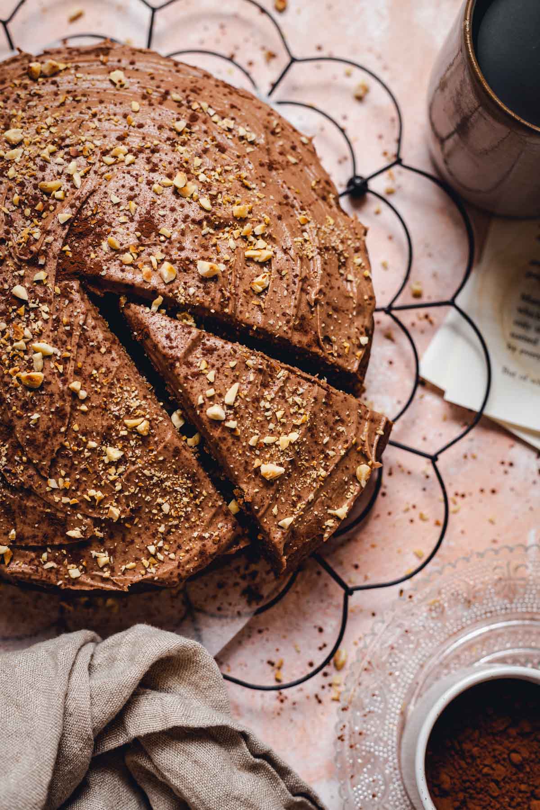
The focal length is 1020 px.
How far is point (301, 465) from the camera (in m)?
0.378
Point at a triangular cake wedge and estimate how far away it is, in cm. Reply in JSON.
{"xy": [270, 431], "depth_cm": 37.5}
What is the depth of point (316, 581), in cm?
43.6
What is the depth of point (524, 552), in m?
0.436
